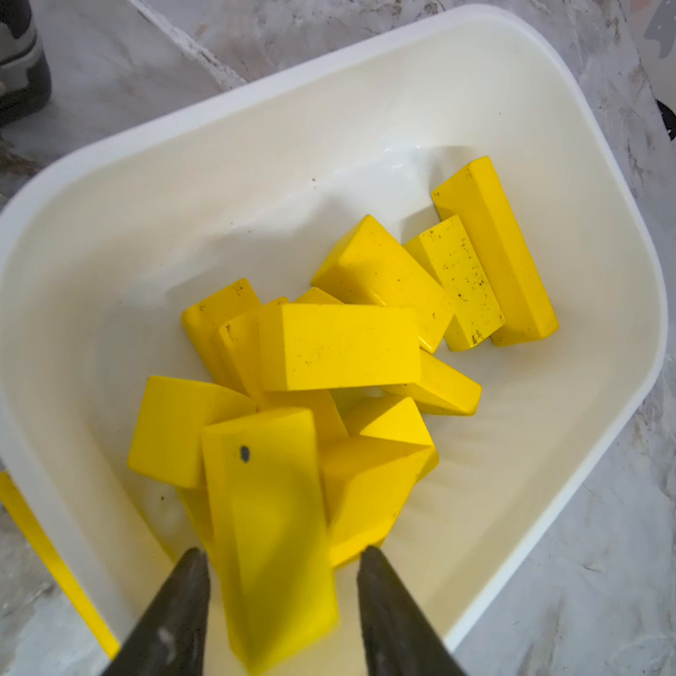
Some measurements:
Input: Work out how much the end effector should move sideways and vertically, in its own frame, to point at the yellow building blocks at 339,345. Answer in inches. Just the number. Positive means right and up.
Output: 0.7, 1.4
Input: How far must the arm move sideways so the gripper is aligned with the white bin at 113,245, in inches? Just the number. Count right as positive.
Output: -2.3
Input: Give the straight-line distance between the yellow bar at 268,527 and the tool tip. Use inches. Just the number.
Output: 0.4
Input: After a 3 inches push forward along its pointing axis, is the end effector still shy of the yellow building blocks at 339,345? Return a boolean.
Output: false
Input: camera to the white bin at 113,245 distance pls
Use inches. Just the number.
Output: 5.0
